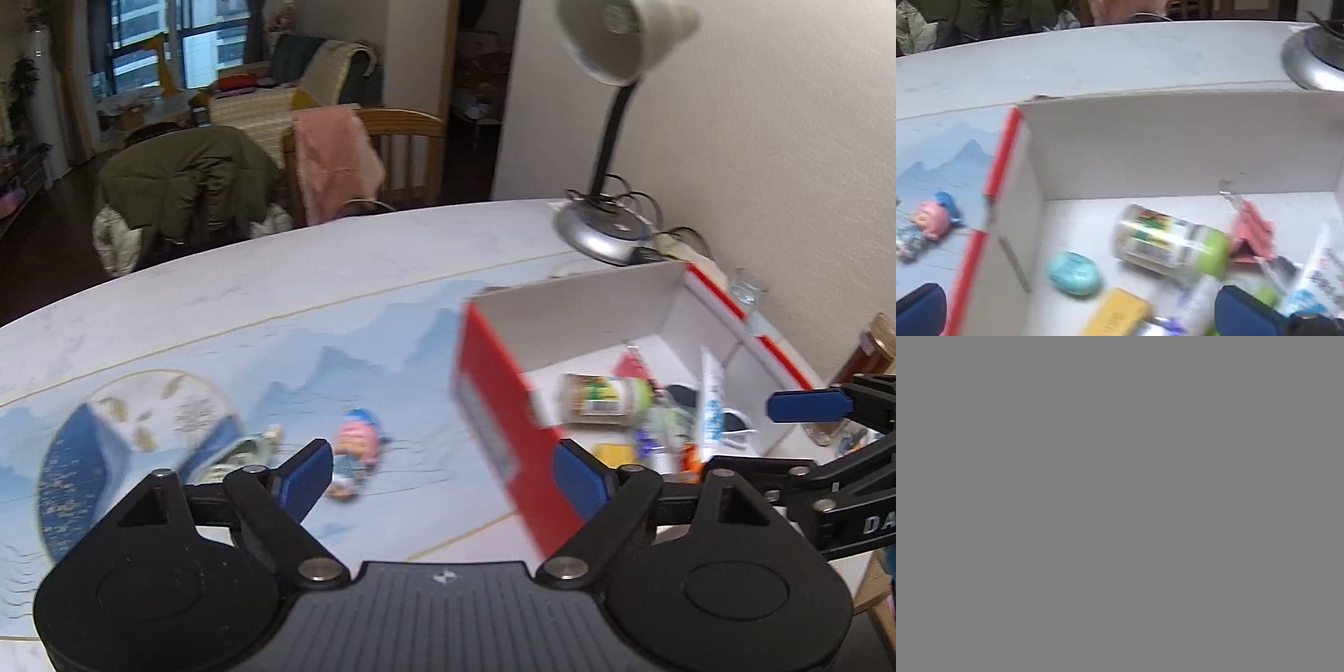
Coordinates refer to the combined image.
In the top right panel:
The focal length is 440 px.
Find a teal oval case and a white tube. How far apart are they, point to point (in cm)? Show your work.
Teal oval case: pixel (1073, 273), depth: about 32.4 cm
White tube: pixel (1322, 274), depth: about 24.8 cm
Difference in the image plane: about 16.1 cm
Depth difference = 32.4 - 24.8 = 7.6 cm
Straight-line distance = sqrt(difference in the image plane^2 + depth difference^2) = sqrt(16.1^2 + 7.6^2) = 17.8 cm
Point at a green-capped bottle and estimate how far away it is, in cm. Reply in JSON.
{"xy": [1169, 242], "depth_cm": 30.1}
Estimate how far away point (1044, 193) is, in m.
0.395
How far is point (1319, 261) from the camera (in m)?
0.251
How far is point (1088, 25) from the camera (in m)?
1.175
